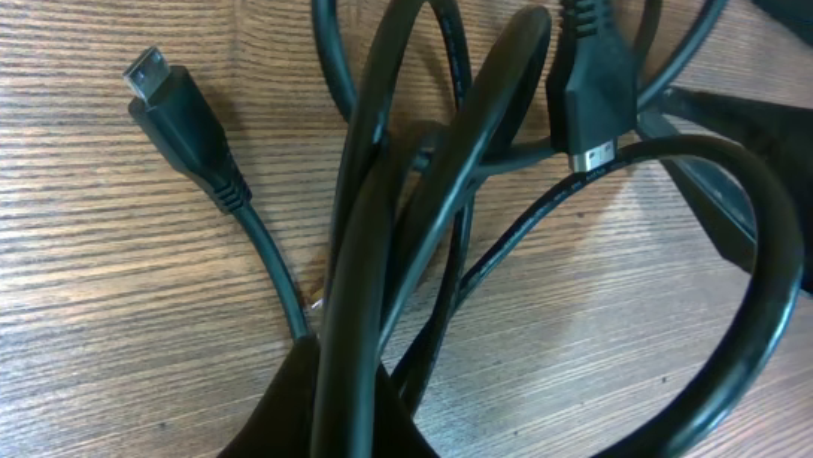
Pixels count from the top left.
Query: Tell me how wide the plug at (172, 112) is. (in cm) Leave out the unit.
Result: 1.6
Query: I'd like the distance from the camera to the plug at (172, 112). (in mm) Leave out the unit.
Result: 111
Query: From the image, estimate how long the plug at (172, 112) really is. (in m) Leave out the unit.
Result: 0.046
